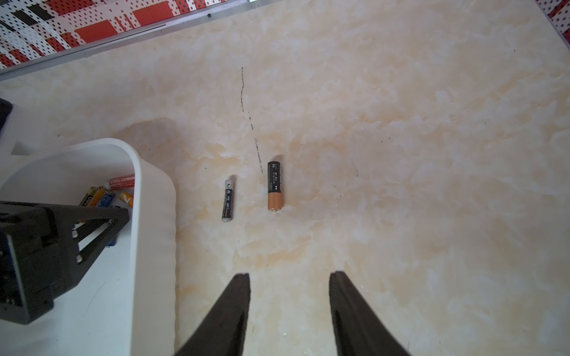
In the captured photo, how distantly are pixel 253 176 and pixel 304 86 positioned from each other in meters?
0.126

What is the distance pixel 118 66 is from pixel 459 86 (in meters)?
0.477

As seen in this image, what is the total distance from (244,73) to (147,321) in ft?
0.888

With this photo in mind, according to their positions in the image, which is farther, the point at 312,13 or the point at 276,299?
the point at 312,13

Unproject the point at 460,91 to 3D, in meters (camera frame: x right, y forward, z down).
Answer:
(0.194, 0.222, -0.088)

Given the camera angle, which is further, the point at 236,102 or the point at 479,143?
the point at 236,102

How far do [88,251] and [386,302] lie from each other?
0.279 metres

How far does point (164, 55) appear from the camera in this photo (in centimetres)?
30.8

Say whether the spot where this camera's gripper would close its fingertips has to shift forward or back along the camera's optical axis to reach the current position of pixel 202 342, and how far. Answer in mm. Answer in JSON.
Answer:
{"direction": "back", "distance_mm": 37}

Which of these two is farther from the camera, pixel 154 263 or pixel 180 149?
pixel 180 149

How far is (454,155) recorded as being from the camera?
0.204m

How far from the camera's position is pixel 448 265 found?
178mm

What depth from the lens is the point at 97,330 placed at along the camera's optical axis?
8.06 inches

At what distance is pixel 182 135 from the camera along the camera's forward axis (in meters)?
0.261

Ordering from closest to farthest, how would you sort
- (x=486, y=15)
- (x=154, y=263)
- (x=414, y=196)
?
(x=154, y=263) < (x=414, y=196) < (x=486, y=15)

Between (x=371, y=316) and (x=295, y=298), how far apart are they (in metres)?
0.139

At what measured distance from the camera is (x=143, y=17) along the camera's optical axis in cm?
36.1

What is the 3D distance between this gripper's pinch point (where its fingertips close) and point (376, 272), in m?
0.126

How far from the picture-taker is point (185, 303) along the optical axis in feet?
0.660

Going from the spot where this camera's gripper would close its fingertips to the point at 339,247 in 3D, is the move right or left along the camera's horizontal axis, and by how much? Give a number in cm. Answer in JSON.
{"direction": "right", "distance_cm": 5.1}

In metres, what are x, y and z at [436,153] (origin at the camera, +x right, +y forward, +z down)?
(0.156, 0.207, -0.021)

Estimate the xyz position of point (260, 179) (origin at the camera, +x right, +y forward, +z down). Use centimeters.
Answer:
(-2.9, 22.7, 0.5)

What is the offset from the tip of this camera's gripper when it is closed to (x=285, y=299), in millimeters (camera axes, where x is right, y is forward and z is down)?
(-1, 94, 59)

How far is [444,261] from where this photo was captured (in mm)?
180

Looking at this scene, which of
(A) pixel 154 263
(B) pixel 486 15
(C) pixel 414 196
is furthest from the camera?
(B) pixel 486 15

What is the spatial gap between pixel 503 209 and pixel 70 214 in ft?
1.257

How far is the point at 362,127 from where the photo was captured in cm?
22.8
